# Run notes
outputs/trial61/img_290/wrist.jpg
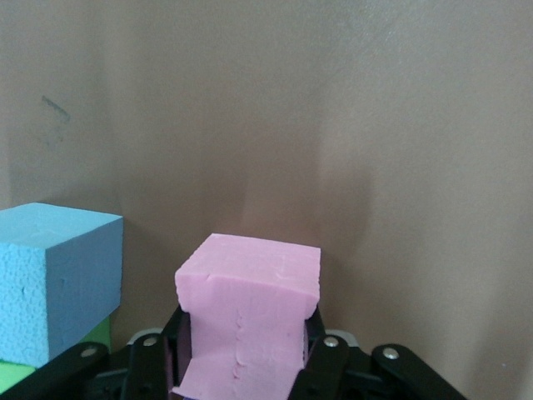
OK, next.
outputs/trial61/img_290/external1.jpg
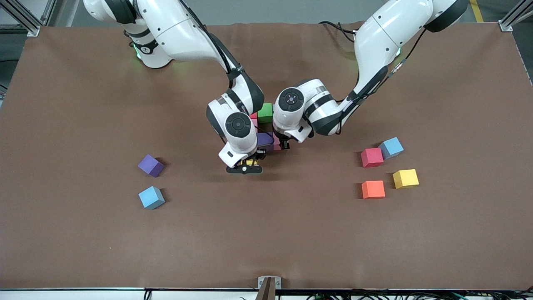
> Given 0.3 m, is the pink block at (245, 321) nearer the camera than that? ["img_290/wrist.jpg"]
Yep
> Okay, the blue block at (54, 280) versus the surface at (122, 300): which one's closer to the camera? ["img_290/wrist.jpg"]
The blue block at (54, 280)
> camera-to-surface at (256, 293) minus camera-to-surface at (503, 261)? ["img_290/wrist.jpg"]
-0.041 m
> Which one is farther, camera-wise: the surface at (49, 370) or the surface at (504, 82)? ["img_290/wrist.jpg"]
The surface at (504, 82)
